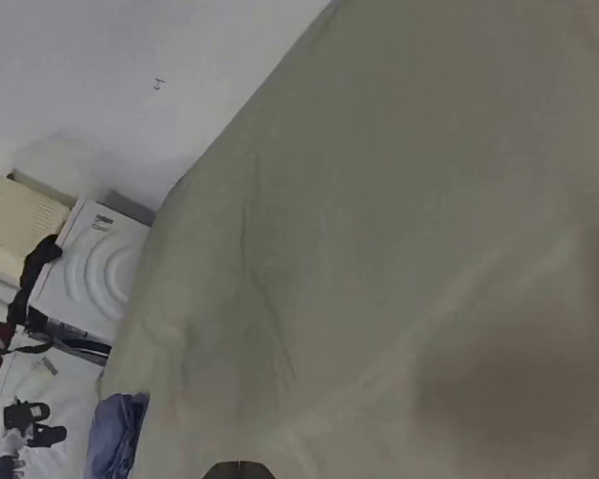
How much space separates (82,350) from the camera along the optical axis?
111.1cm

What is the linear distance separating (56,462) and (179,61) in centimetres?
136.4

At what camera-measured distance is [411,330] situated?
20.7 cm

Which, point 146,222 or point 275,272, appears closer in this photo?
point 275,272

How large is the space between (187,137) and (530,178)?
1274 millimetres

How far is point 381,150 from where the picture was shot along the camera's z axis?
0.318m

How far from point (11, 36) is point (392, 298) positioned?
146.8 cm

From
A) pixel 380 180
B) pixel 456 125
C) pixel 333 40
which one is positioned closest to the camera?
pixel 456 125

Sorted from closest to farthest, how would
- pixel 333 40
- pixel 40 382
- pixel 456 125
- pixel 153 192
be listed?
1. pixel 456 125
2. pixel 333 40
3. pixel 40 382
4. pixel 153 192

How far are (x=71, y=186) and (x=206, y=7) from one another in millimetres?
1092

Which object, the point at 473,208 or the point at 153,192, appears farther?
the point at 153,192

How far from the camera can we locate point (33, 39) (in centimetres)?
91.8

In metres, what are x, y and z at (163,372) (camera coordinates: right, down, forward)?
(-0.212, 0.205, 0.508)

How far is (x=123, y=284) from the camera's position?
128.6 cm

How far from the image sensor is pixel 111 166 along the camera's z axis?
55.19 inches

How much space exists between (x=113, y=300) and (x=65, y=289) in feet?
0.624

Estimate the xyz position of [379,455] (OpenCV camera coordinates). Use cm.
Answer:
(4.9, 11.8, 17.5)

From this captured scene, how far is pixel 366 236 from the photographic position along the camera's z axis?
0.924ft

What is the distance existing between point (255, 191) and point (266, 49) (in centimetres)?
69.8

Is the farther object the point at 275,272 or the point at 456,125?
the point at 275,272

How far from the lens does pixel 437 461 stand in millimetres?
150

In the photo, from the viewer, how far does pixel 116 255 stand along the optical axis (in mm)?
1328

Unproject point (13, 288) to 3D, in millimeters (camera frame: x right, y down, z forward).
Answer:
(-1668, 220, 1652)
